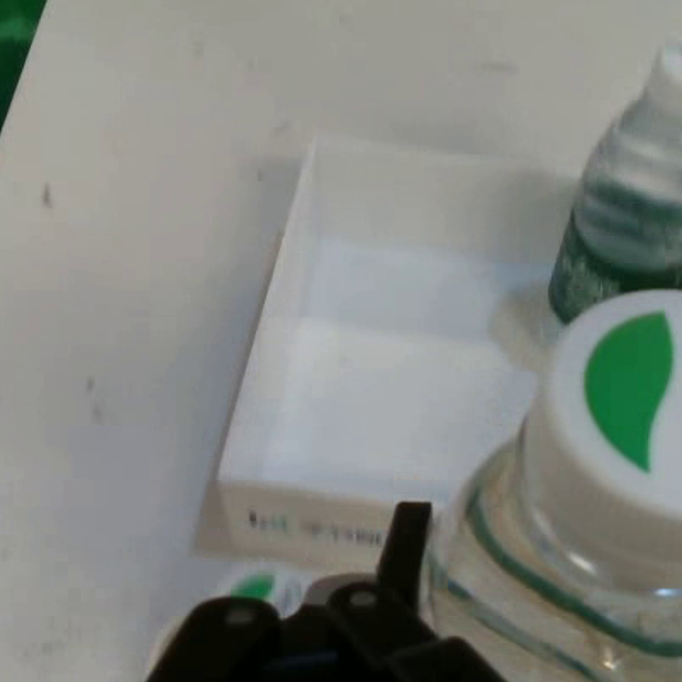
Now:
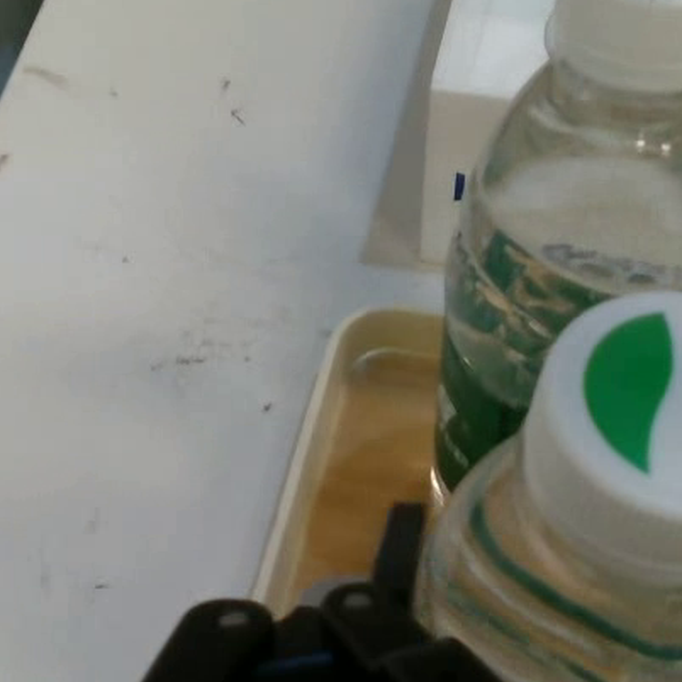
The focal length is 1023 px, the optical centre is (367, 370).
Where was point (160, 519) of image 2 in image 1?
out of view
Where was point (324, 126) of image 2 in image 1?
[167, 419]
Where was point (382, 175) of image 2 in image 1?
[210, 465]
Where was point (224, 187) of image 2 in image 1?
[85, 481]
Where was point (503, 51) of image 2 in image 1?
[310, 344]
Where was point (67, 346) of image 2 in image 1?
out of view
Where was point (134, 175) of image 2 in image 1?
[14, 472]
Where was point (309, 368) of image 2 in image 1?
[145, 649]
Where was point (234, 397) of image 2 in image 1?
[87, 678]
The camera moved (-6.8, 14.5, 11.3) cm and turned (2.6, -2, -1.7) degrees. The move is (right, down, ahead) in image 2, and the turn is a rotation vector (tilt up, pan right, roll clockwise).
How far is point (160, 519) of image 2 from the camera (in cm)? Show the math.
Same point in image 1: out of view, so can't triangulate
Depth ~ 31.9 cm
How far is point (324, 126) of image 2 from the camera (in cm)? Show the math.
Same point in image 1: (167, 419)
Lens distortion: small
Without the rotation = (167, 419) rotated by (-2.6, 2, 1.7) degrees = (201, 460)
Disparity in y = 460 - 126 = 334 px
Pixels from centre = 460 - 370 = 90 px
Depth = (focal length * move down - pixels from centre * move ahead) / disparity = (1023 * 14.5 - 90 * 11.3) / 334 = (14833.5 - 1017) / 334 = 13816.5 / 334 = 41.4 cm
